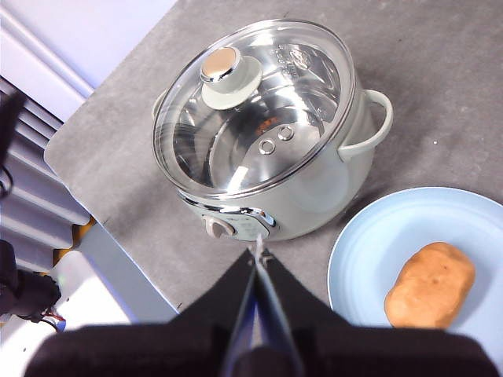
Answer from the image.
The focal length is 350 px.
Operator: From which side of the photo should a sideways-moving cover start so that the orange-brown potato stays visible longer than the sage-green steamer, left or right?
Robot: Left
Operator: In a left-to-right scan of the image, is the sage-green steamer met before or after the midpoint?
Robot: After
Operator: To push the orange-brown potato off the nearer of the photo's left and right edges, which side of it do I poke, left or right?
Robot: Left
